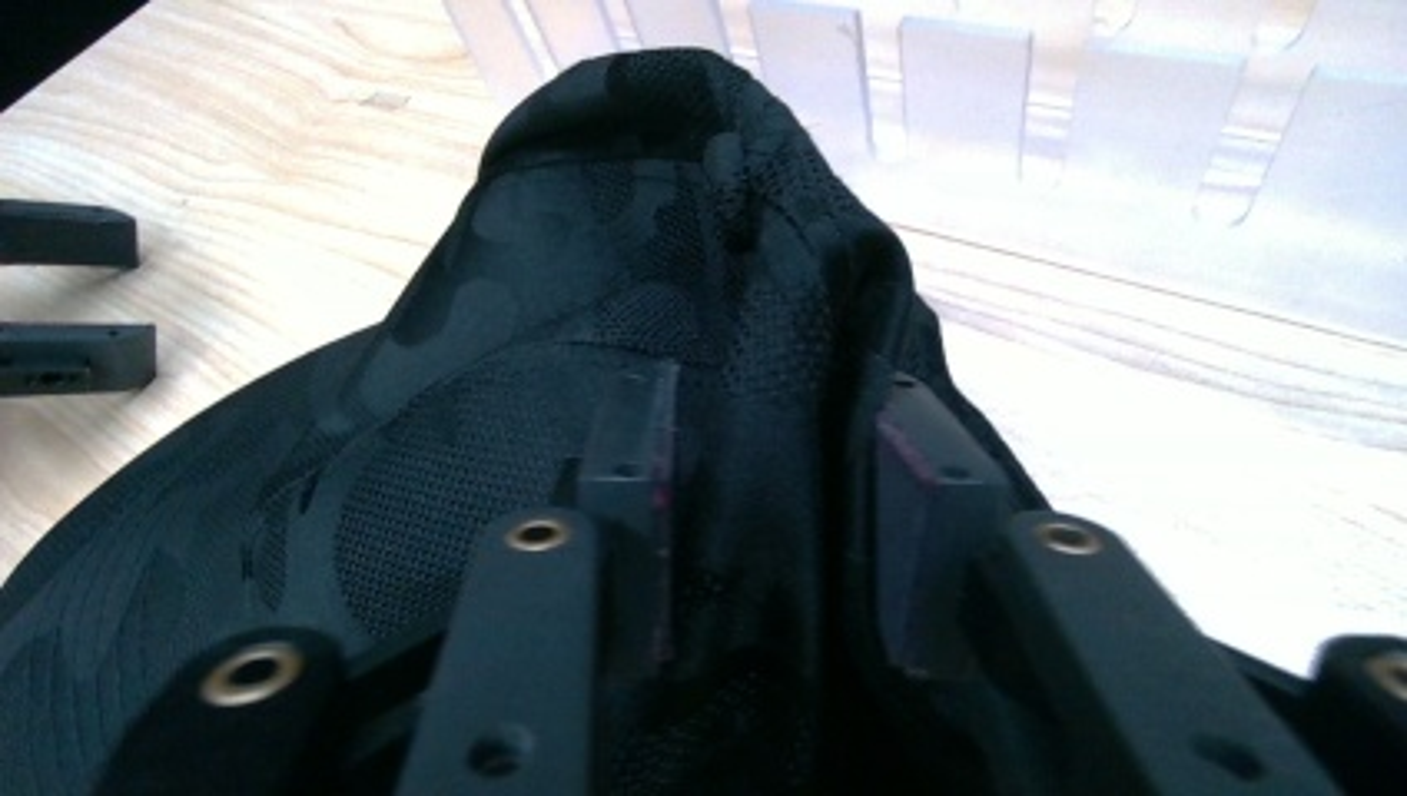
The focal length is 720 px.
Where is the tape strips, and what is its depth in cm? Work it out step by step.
Position in the image: (997, 84)
Endpoints: (903, 90), (1022, 103)
Size in pixels = √((1022 − 903)² + (103 − 90)²) = 120 px
Physical size ≈ 2.7 cm
Distance = focal length × physical size / size in pixels = 720 × 2.7 / 120 = 16.2 cm
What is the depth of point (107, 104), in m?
0.356
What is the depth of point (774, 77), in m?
0.187
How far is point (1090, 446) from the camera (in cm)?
16.7
